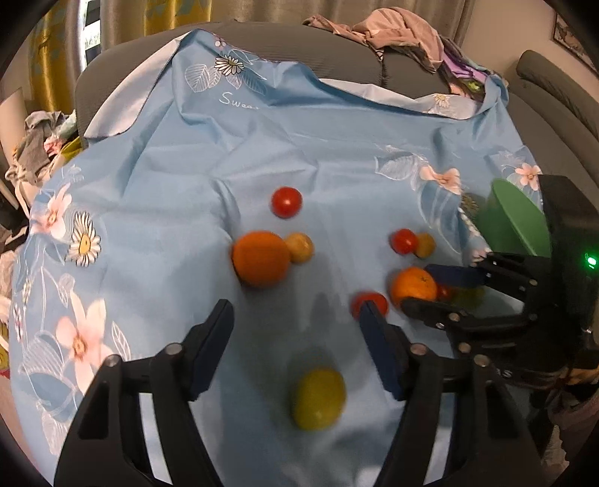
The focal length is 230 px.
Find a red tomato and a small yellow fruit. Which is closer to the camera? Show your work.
Red tomato: at (286, 202), depth ~ 21.7 cm
Small yellow fruit: at (299, 247), depth ~ 18.9 cm
Compare the depths: 18.9 < 21.7
Closer to the camera: small yellow fruit
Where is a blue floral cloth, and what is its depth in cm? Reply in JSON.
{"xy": [299, 149], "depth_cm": 26.9}
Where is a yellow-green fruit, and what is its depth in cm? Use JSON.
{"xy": [318, 399], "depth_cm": 11.3}
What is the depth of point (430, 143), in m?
0.414
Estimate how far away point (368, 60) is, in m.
0.427
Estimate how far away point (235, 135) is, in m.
0.296
